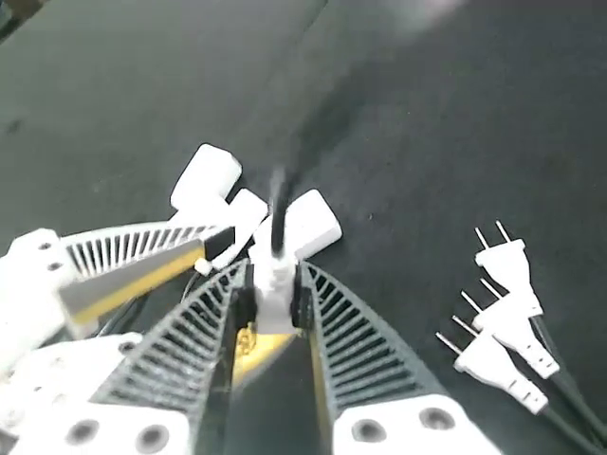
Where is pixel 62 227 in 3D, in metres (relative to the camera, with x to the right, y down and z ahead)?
(-0.184, 0.005, 0.338)

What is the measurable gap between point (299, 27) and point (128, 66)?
0.178 metres

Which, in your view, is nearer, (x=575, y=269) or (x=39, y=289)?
(x=39, y=289)

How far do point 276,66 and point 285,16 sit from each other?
67mm

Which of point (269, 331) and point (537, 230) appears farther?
point (537, 230)

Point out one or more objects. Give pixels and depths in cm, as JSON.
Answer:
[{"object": "white plug", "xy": [276, 252], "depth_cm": 12.2}]

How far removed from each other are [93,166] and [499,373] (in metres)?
0.335

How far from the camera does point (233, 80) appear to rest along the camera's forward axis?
0.372m

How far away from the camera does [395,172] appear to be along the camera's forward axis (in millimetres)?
276

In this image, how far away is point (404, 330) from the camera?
22.5cm

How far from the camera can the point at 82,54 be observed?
18.51 inches

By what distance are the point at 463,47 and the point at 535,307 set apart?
0.649 ft

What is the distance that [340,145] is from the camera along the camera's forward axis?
0.301 metres

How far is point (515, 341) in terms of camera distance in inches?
7.96

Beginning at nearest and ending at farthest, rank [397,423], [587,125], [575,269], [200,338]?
[397,423] < [200,338] < [575,269] < [587,125]

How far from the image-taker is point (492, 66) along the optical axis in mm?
298

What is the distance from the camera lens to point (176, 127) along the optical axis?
362 mm

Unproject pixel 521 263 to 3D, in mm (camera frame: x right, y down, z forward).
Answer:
(115, 21, 223)
